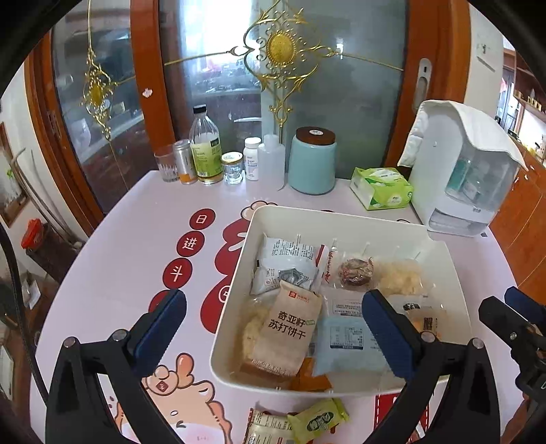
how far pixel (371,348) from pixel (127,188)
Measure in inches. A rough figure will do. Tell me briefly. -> Straight line: 38 inches.
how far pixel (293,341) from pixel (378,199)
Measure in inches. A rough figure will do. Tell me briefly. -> Straight line: 14 inches.
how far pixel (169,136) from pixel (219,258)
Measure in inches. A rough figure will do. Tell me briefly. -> Straight line: 16 inches.
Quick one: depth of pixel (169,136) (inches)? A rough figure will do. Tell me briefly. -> Roughly 20 inches.
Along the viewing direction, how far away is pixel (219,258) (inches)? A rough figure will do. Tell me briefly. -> The camera is 14 inches from pixel (219,258).
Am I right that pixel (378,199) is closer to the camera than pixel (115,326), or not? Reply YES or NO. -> NO.
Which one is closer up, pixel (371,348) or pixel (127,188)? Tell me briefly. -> Pixel (371,348) is the nearer one.
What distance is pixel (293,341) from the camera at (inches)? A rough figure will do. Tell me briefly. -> Around 9 inches.
